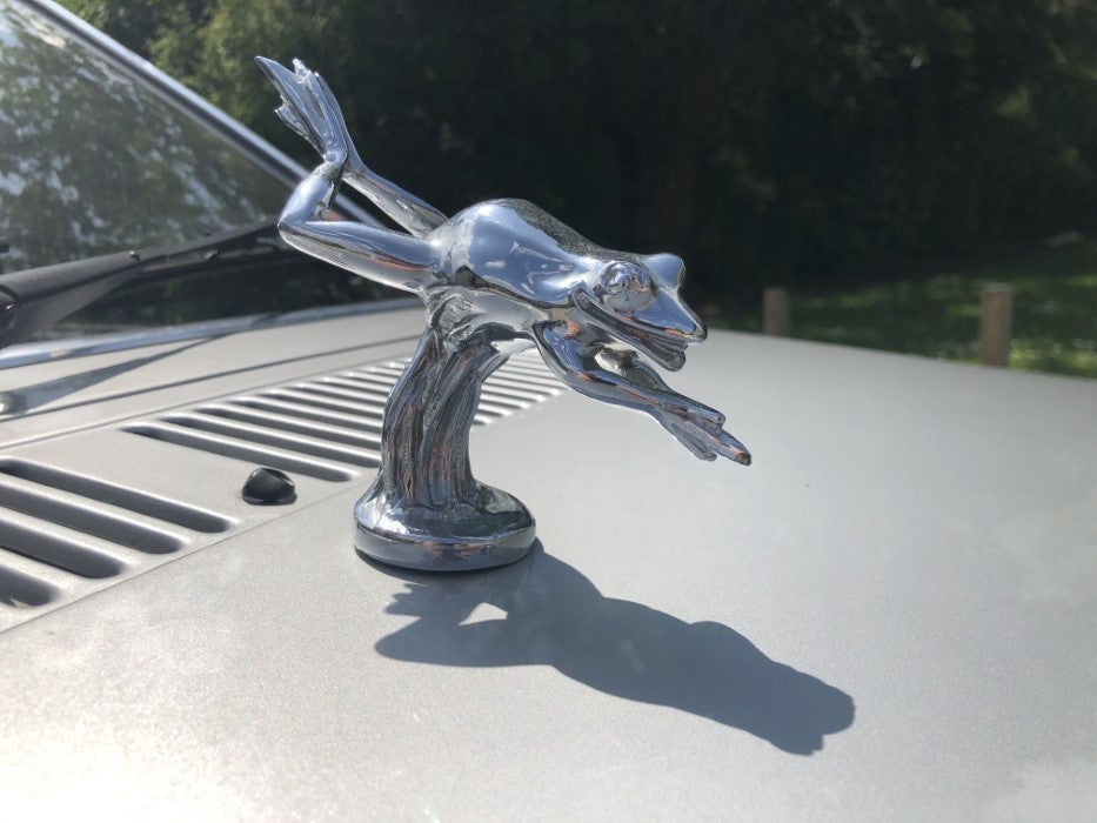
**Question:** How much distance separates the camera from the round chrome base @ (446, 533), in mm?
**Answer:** around 360 millimetres

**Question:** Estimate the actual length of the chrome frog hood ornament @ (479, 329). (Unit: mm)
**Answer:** around 134 millimetres

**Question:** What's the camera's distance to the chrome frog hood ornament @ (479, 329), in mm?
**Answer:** around 353 millimetres

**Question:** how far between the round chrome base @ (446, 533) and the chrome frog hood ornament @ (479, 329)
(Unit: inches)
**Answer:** around 1.8 inches

